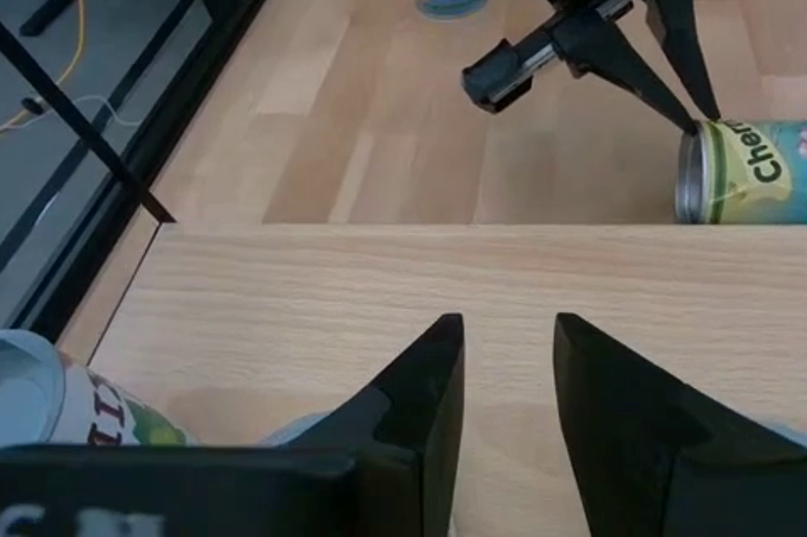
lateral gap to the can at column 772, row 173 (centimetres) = right: 13.8
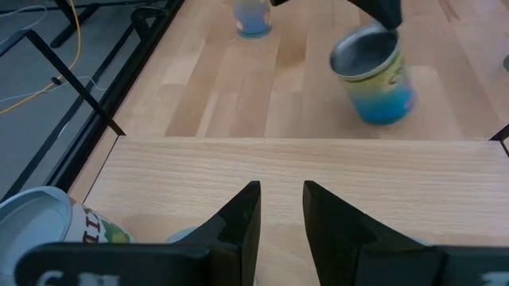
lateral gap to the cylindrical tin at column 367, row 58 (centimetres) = right: 9.9
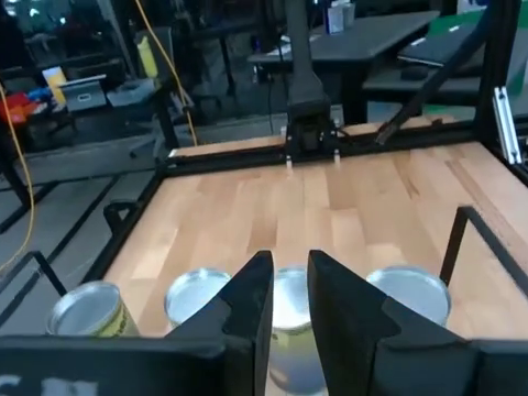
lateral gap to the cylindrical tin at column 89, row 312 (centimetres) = left: 16.2
